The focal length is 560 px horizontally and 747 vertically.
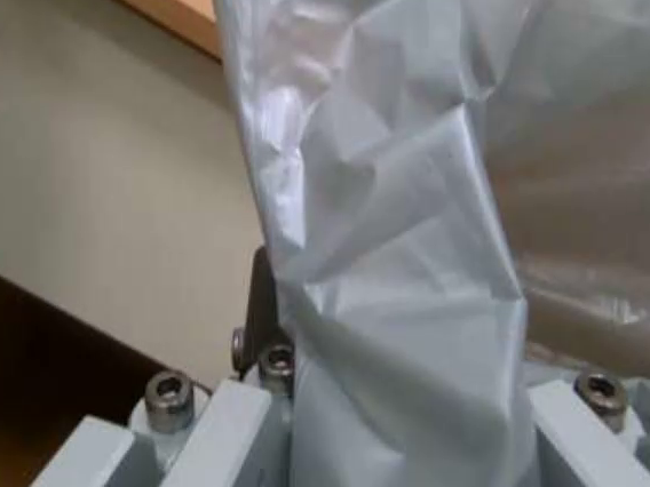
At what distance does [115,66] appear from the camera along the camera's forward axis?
304mm

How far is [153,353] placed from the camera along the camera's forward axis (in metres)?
0.35

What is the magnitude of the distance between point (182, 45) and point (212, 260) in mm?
96

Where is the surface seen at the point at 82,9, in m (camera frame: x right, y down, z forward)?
(-0.132, -0.096, 0.296)

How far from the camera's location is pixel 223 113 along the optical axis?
0.31m

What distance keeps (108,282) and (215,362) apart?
7.6 centimetres

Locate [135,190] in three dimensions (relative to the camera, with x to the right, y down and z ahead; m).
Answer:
(-0.111, -0.024, 0.324)

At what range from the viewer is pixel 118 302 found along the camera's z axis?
343 millimetres

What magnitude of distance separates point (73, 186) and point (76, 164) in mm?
11

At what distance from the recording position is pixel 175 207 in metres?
0.33

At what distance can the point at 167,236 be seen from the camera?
33.1cm

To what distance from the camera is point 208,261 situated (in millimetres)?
336

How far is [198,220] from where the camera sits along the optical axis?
32.9 centimetres

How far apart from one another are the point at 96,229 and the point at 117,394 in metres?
0.36

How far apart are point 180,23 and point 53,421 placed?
16.66 inches

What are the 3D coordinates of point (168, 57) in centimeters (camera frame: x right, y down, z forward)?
(-8.6, -7.7, 30.3)

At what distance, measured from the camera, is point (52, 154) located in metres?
0.32
